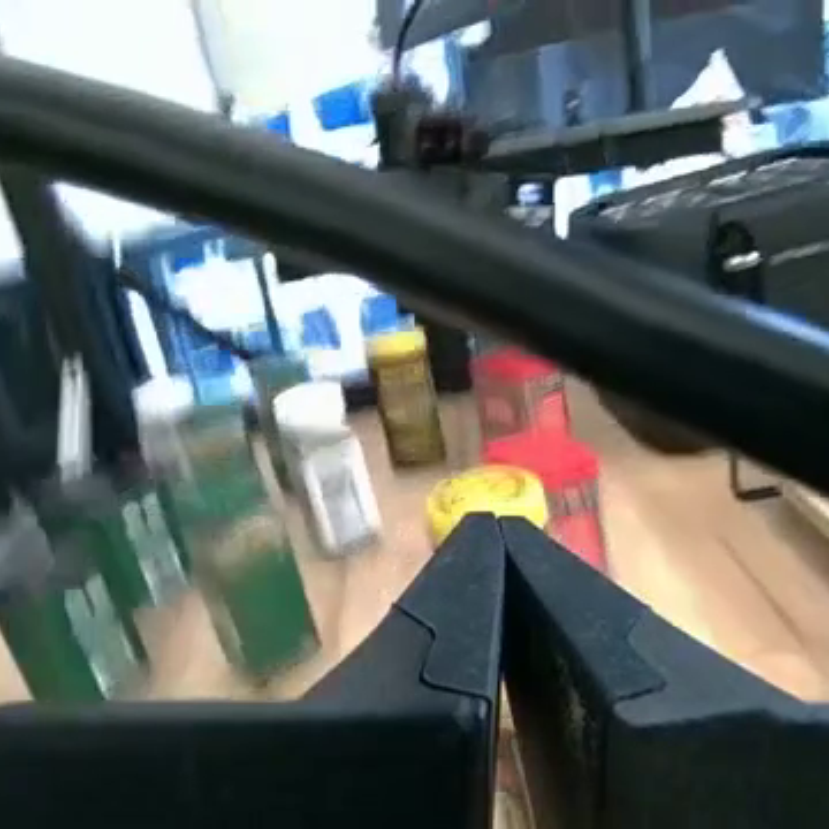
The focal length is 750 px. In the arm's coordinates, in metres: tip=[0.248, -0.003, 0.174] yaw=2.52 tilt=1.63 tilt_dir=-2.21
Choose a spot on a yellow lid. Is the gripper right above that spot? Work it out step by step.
Yellow lid: at (498, 491)
Where the gripper would land: below the image
Error right in the image ≈ 0.003 m
Error up in the image ≈ 0.181 m
Image right, in the arm's axes = (cos(yaw), sin(yaw)) = (cos(2.52), sin(2.52)) = (-0.813, 0.582)
Image up, in the arm's axes = (-sin(yaw), cos(yaw)) = (-0.582, -0.813)
Move = error right × image right + error up × image up = 0.003 × (-0.813, 0.582) + 0.181 × (-0.582, -0.813) = (-0.108, -0.145) m
Target = tip + move = (0.248, -0.003) + (-0.108, -0.145) = (0.140, -0.148) m
Distance to move = √((-0.108)² + (-0.145)²) = 0.181 m
Lined up (within 0.02 m)? 0.181 ≥ 0.02, so no
